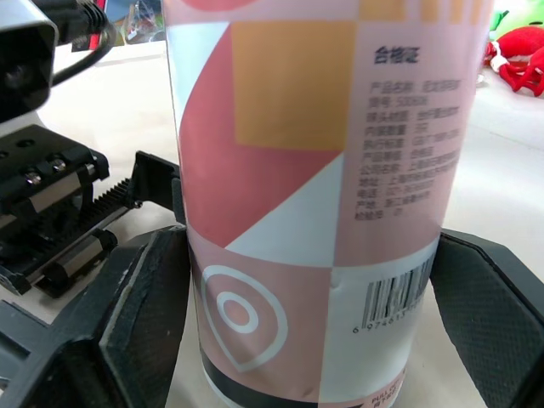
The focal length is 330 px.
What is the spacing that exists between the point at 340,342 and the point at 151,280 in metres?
0.042

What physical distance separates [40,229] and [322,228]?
0.406 feet

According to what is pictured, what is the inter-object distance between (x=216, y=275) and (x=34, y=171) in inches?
3.75

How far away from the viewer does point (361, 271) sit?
0.064 meters

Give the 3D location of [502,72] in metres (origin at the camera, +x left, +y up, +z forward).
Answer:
(-0.281, 0.160, 0.403)

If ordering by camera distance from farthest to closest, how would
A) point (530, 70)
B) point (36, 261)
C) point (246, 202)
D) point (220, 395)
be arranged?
point (530, 70) → point (36, 261) → point (220, 395) → point (246, 202)

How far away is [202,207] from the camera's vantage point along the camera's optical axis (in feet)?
0.229

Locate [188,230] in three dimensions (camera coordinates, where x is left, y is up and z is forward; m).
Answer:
(0.021, -0.007, 0.081)

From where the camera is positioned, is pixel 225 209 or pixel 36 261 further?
pixel 36 261

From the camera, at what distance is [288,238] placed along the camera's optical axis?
0.205ft

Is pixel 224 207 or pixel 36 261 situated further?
pixel 36 261

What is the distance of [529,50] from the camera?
426 millimetres

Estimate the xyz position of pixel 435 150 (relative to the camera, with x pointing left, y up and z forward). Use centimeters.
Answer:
(-3.0, 1.0, 6.1)

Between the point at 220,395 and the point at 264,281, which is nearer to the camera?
the point at 264,281

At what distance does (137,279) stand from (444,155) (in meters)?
0.064

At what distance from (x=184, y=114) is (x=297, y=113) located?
2.5cm

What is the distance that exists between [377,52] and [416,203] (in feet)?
0.093

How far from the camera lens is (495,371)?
65 mm

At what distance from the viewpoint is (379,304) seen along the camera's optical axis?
2.73 inches

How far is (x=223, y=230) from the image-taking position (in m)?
0.068

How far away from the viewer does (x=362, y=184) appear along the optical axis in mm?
58

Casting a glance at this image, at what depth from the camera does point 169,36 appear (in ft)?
0.217

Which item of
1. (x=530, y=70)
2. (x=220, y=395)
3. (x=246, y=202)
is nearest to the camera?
(x=246, y=202)
